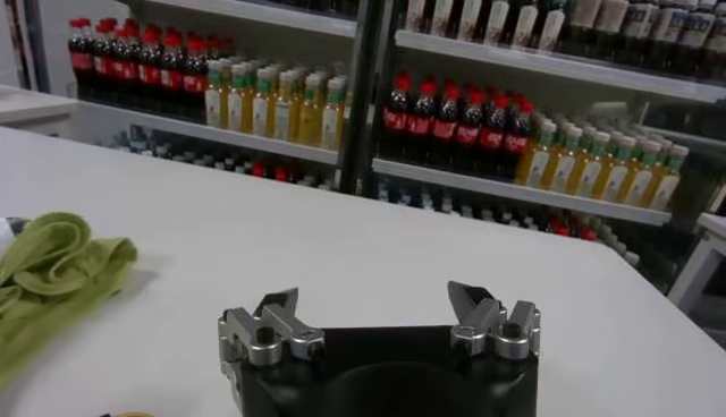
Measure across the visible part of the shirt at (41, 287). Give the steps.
Physical size ≈ 7.7 cm
Opposite edges: (8, 248), (72, 323)
Apparent size = √((72 - 8)² + (323 - 248)²) = 99 px
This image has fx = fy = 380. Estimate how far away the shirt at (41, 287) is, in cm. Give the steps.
Distance from the camera = focal length × physical size / apparent size = 380 × 7.7 / 99 = 29.6 cm
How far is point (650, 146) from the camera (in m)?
1.034
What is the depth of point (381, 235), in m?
0.534
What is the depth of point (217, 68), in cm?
109.4
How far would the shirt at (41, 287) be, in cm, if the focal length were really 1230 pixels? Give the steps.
Distance from the camera = focal length × physical size / apparent size = 1230 × 7.7 / 99 = 95.7 cm
